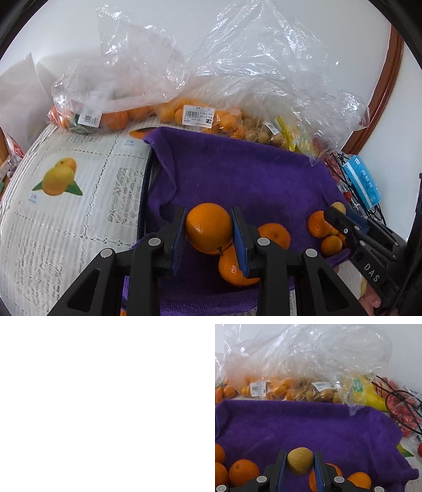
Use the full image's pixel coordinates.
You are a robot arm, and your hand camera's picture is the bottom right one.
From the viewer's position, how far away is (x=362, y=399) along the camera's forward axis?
27.0 centimetres

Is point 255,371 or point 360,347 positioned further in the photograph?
point 255,371

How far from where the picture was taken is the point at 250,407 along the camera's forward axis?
252 mm

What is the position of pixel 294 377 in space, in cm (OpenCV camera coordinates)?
(-5.4, -7.2, 30.7)

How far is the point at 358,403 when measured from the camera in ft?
0.837

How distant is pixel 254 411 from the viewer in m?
0.253

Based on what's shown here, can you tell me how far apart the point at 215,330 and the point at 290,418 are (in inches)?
17.29

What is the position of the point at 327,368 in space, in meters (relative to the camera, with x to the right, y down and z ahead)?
(0.017, -0.066, 0.216)

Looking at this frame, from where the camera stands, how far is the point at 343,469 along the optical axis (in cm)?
17.2

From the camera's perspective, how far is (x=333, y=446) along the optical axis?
0.208m

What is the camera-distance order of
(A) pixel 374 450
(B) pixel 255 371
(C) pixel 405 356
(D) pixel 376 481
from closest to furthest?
(D) pixel 376 481 < (A) pixel 374 450 < (B) pixel 255 371 < (C) pixel 405 356

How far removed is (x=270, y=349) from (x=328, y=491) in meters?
0.252

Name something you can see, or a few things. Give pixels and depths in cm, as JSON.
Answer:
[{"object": "purple towel", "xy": [319, 429], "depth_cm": 23.9}]

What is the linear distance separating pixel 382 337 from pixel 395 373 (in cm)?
30.8

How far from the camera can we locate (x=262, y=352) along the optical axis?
23.4 centimetres

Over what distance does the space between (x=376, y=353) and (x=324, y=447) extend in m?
0.170

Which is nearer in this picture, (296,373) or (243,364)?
(243,364)

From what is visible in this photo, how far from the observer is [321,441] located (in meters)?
0.215
